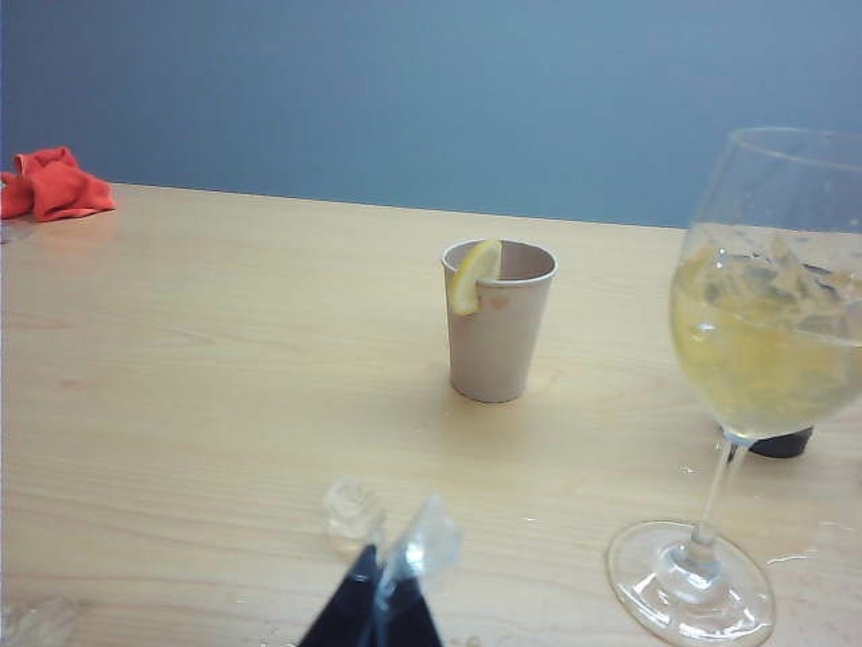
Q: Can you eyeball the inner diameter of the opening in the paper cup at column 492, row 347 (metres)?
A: 0.068
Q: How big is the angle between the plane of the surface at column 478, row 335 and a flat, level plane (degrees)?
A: 81
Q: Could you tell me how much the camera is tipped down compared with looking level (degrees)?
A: 28
